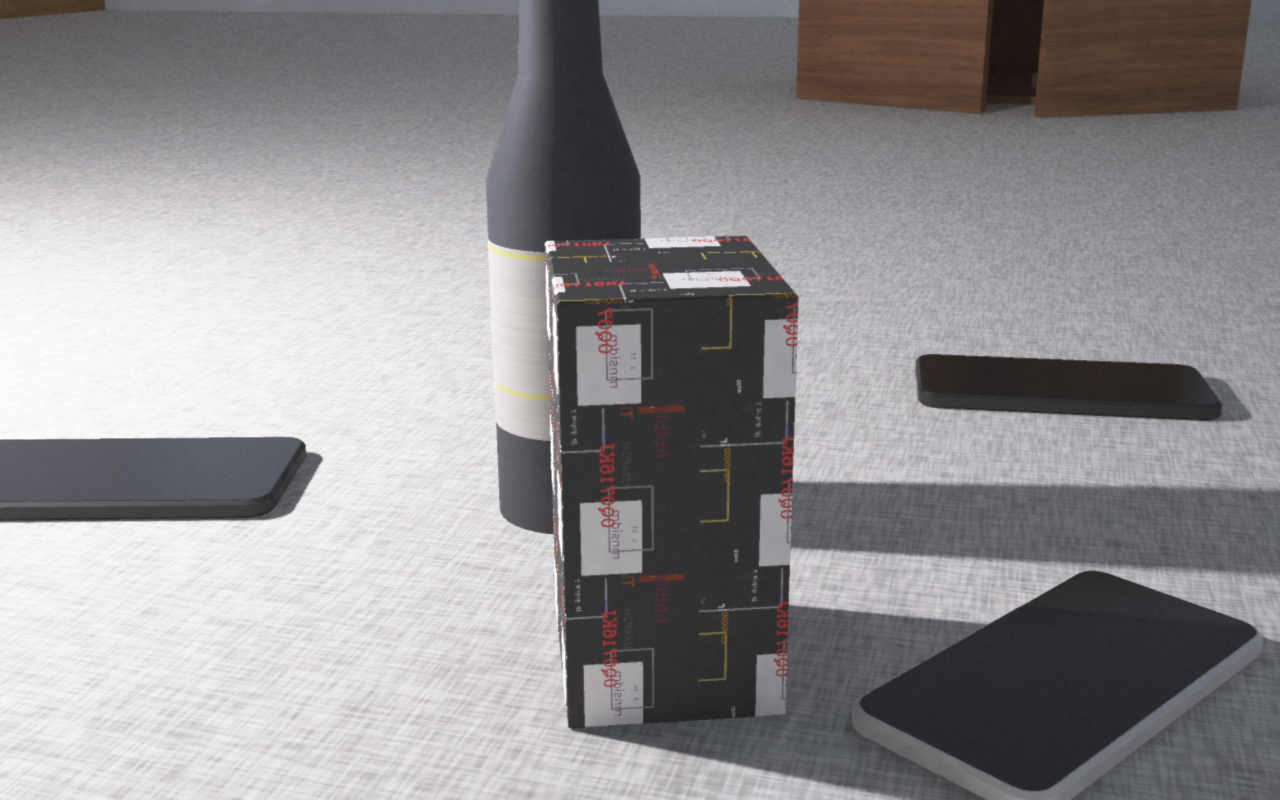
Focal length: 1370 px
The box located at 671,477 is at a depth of 392mm.
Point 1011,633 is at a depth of 453mm.
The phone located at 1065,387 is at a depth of 694mm.
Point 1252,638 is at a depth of 449mm.
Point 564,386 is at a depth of 379mm.
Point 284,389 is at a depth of 725mm.
